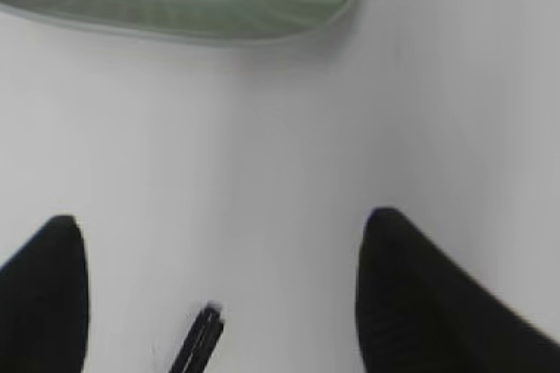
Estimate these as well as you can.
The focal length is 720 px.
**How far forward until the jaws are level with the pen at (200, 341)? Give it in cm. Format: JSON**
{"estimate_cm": 15.1}

